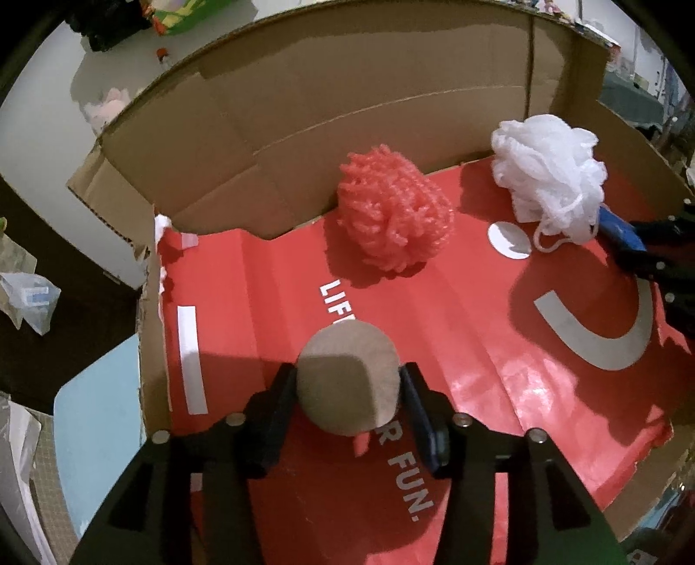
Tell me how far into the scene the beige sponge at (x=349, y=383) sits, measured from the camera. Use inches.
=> ~4.5 inches.
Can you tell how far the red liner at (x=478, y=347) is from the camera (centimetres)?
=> ~12.0 centimetres.
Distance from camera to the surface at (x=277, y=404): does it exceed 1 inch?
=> Yes.
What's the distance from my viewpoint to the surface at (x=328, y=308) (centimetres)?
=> ~14.9 centimetres.
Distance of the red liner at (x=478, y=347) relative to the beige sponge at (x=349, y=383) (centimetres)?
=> ~6.5 centimetres.
